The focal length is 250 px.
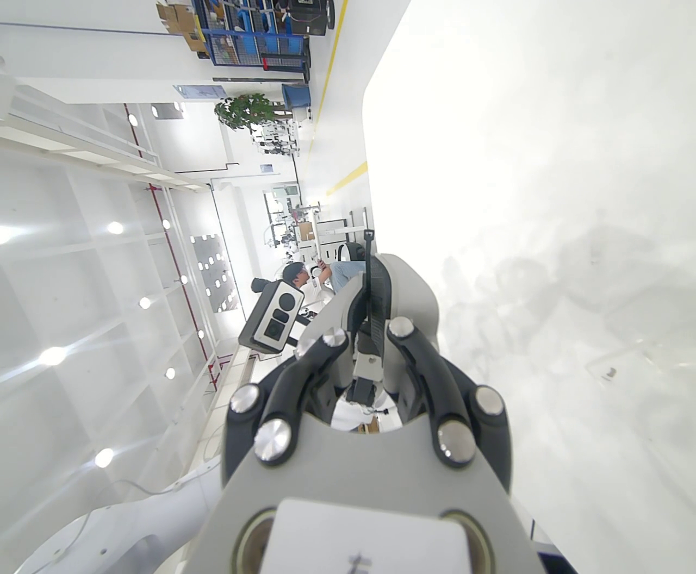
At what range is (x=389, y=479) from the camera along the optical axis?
55 mm

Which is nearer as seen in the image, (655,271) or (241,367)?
(655,271)

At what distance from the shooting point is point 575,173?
0.17 metres

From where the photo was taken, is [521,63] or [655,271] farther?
[521,63]

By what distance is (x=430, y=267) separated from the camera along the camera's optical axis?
0.37m

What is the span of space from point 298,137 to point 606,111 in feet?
22.08

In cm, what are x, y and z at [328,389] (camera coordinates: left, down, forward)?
(1.4, 4.1, 8.3)

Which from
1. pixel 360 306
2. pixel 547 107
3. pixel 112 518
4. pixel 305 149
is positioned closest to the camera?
pixel 360 306

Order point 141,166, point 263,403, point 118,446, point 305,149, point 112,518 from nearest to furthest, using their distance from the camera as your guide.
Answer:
point 263,403 → point 112,518 → point 118,446 → point 141,166 → point 305,149

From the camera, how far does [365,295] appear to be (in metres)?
0.11

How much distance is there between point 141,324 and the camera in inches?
164.48

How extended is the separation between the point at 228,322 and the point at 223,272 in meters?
1.28

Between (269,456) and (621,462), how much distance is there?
0.24 metres

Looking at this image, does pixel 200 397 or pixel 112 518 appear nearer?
pixel 112 518

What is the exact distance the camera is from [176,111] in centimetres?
553.5

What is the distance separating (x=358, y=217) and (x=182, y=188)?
5172 millimetres

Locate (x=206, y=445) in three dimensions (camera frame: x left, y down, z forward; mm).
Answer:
(3158, 3446, 4721)

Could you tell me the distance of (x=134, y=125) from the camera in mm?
5084

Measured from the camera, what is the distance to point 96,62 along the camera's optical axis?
141.03 inches

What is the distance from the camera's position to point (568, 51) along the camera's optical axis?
0.516 feet

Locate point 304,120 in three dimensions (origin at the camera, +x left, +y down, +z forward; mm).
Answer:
(1395, -3196, 5199)

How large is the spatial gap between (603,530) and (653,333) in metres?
0.17

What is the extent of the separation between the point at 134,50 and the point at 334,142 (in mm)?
3381
